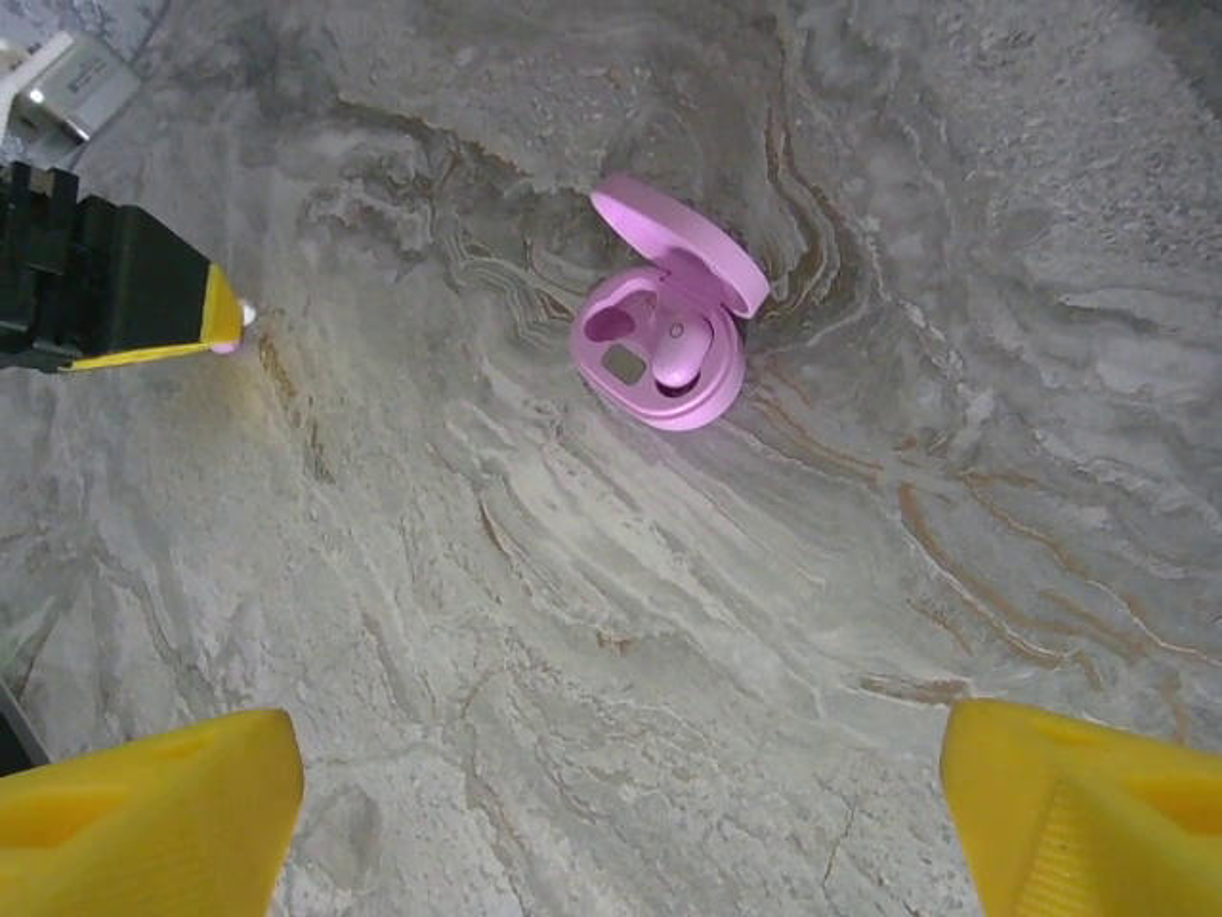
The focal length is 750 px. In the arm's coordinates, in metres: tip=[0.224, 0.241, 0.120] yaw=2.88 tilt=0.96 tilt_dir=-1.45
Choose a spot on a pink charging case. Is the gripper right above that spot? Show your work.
Pink charging case: at (638, 209)
Spot straight below the gripper: (829, 762)
Offset right in the image ≈ -0.016 m
Offset up in the image ≈ 0.129 m
Image right, in the arm's axes = (cos(yaw), sin(yaw)) = (cos(2.88), sin(2.88)) = (-0.966, 0.259)
Image up, in the arm's axes = (-sin(yaw), cos(yaw)) = (-0.259, -0.966)
Move = offset right × image right + offset up × image up = -0.016 × (-0.966, 0.259) + 0.129 × (-0.259, -0.966) = (-0.018, -0.129) m
New position = tip + move = (0.224, 0.241) + (-0.018, -0.129) = (0.206, 0.112) m
Distance to move = √((-0.018)² + (-0.129)²) = 0.130 m
Lined up (within 0.02 m)? 0.130 ≥ 0.02, so no
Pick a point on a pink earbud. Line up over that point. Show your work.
Pink earbud: at (684, 335)
Spot straight below the gripper: (829, 762)
Offset right in the image ≈ -0.018 m
Offset up in the image ≈ 0.109 m
Image right, in the arm's axes = (cos(yaw), sin(yaw)) = (cos(2.88), sin(2.88)) = (-0.966, 0.259)
Image up, in the arm's axes = (-sin(yaw), cos(yaw)) = (-0.259, -0.966)
Move = offset right × image right + offset up × image up = -0.018 × (-0.966, 0.259) + 0.109 × (-0.259, -0.966) = (-0.011, -0.110) m
New position = tip + move = (0.224, 0.241) + (-0.011, -0.110) = (0.213, 0.131) m
Distance to move = √((-0.011)² + (-0.110)²) = 0.111 m
Lined up already (within 0.02 m)? 0.111 ≥ 0.02, so no
